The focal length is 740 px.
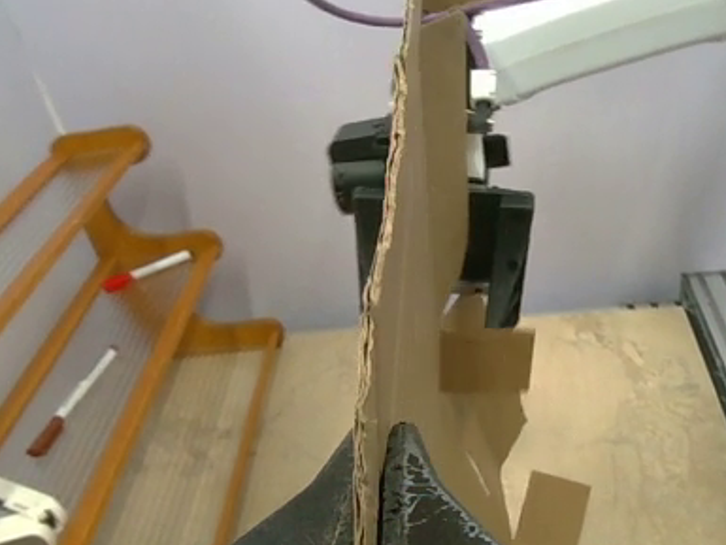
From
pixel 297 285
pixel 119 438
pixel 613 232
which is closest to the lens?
pixel 119 438

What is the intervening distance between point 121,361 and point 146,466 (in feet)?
0.501

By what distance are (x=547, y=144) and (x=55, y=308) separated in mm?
570

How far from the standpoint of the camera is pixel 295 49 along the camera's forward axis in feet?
2.708

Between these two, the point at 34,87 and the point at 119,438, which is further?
the point at 34,87

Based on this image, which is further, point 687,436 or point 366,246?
point 687,436

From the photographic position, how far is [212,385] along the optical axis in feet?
2.985

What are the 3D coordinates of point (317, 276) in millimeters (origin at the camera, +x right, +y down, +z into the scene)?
(-58, 6, 978)

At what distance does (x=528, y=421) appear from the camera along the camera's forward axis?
2.481 feet

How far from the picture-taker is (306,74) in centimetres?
83.8

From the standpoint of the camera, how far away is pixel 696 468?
66.2 cm

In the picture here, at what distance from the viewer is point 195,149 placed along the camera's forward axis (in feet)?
2.971

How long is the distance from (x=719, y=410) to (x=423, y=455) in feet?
2.303

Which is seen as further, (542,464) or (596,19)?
(542,464)

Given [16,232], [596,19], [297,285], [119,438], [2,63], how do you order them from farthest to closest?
[297,285] > [2,63] > [16,232] > [119,438] > [596,19]

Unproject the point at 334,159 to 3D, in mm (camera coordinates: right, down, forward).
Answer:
(-21, -87, 578)

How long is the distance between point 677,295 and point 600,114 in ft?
0.901

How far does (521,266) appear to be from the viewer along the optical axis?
1.547 ft

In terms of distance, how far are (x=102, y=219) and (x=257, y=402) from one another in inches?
10.75

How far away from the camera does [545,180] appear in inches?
34.12

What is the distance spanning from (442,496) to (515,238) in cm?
37.8

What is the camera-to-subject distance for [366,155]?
0.558 m

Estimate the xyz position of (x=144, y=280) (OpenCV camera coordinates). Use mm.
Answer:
(-243, 10, 845)
